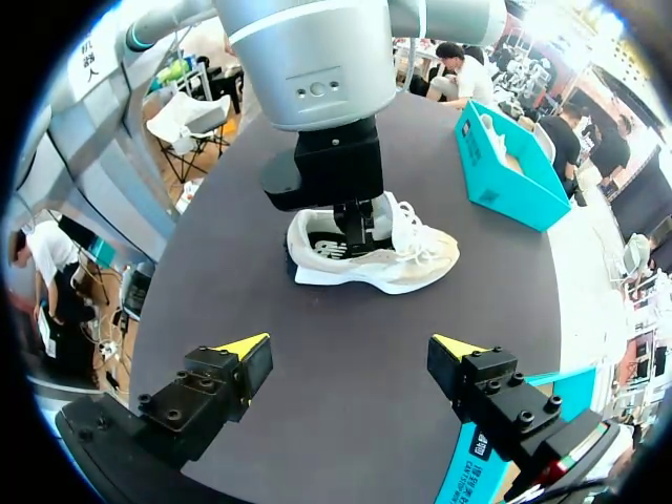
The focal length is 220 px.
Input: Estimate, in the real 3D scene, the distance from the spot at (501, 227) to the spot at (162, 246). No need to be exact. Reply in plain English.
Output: About 1084 millimeters.
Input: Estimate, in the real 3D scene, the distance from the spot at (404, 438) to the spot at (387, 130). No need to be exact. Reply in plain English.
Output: About 728 millimeters.
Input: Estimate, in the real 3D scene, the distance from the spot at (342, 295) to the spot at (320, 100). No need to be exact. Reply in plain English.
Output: About 296 millimeters.
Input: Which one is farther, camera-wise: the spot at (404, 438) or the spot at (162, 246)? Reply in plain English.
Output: the spot at (162, 246)
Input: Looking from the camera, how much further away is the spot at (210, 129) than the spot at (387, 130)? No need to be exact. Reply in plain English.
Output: That's about 531 millimeters.
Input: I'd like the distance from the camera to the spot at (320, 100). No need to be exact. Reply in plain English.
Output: 96 millimeters from the camera.
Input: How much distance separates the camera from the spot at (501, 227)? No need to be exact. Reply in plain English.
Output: Looks like 462 millimeters.
